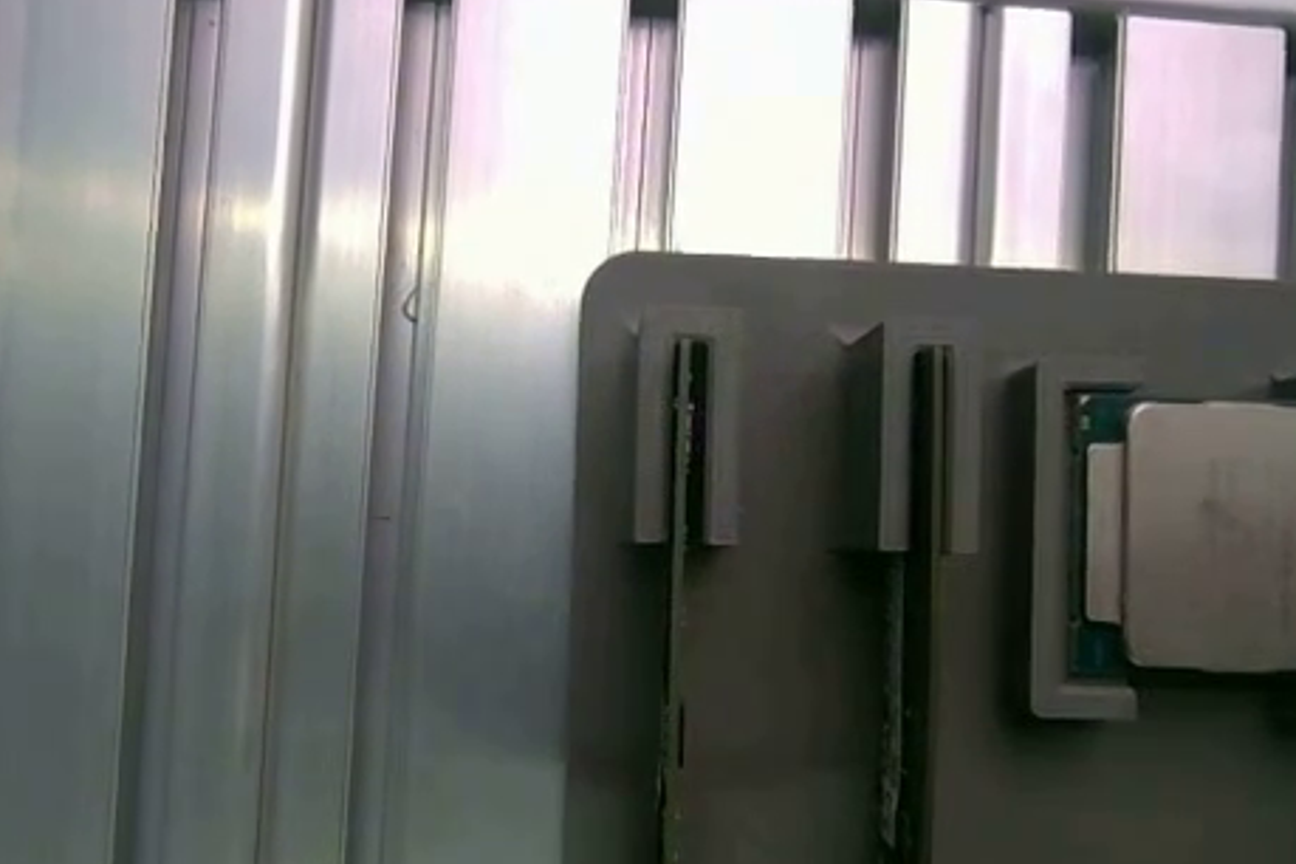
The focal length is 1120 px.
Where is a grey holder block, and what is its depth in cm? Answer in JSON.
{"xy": [667, 320], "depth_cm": 17.0}
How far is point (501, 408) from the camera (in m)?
0.192
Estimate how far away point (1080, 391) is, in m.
0.179
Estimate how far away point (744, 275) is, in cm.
19.0
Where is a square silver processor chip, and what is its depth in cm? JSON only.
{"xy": [1240, 489], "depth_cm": 17.6}
